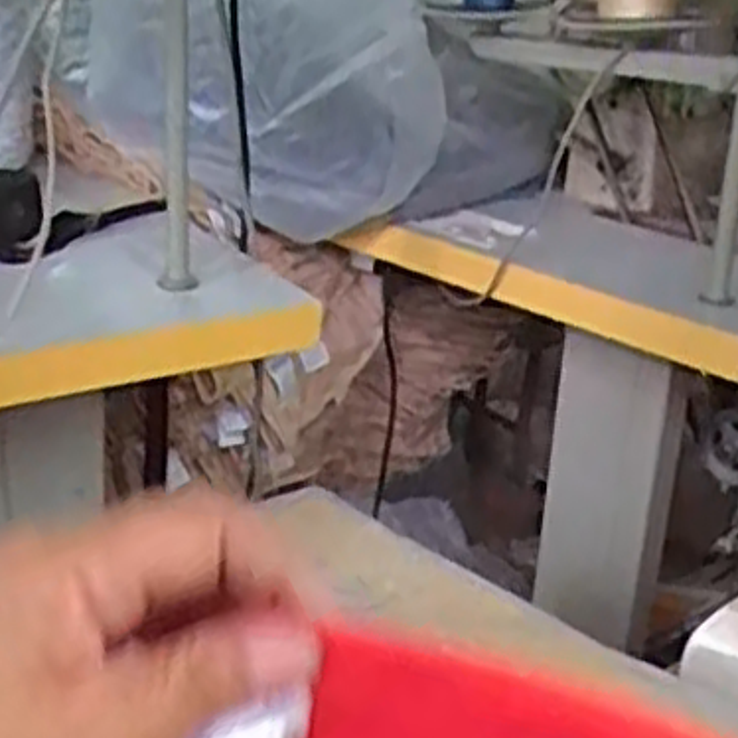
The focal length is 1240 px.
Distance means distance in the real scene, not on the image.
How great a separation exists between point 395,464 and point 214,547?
130.0 cm

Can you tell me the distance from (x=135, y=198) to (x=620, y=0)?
436 millimetres

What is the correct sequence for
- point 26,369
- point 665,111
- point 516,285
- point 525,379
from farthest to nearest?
point 525,379, point 665,111, point 516,285, point 26,369

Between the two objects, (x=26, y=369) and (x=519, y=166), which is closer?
(x=26, y=369)

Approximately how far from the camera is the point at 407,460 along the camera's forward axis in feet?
5.163

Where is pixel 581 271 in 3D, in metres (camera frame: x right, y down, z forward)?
(0.217, -0.099, 1.279)

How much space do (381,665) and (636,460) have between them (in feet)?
3.108

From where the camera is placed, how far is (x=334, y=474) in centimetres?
156.5

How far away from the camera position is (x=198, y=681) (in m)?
0.254

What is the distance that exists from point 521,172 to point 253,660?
1.084 m

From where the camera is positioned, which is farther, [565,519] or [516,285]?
[565,519]

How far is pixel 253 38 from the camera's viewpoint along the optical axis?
1.002 m

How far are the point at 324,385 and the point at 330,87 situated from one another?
0.331 meters

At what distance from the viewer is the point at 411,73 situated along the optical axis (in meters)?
1.067

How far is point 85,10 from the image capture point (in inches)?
42.77

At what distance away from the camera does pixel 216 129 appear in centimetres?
107.1

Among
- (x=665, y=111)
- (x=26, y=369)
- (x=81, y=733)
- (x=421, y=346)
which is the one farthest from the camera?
(x=421, y=346)

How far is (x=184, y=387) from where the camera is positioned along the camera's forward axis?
1192 millimetres

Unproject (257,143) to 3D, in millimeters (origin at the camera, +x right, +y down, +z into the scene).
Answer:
(-95, -193, 1064)

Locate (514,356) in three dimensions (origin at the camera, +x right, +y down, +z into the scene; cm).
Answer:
(23.5, -2.0, 201.9)

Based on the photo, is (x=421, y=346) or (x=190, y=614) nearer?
(x=190, y=614)

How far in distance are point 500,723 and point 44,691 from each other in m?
0.088

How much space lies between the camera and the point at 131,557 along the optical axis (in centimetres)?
24.9
